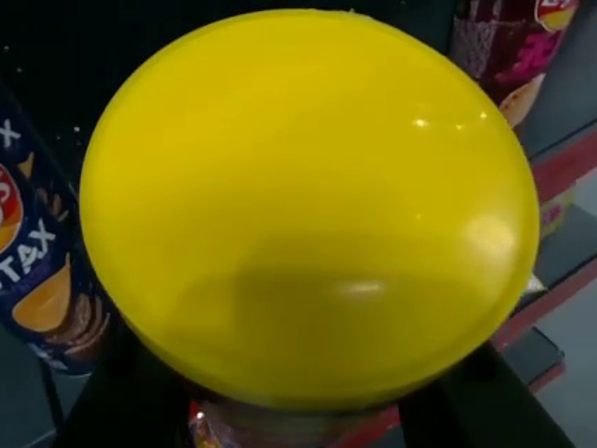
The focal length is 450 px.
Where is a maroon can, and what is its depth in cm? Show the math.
Location: (508, 32)
Opposite edges: (454, 22), (548, 64)
Span in the image = sqrt((548 - 454)^2 + (64 - 22)^2) = 103 px
Physical span ≈ 7.1 cm
Distance = focal length * physical span / span in the image = 450 * 7.1 / 103 = 31.0 cm
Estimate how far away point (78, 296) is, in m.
0.290
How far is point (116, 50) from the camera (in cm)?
45.9
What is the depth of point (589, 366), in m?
1.197
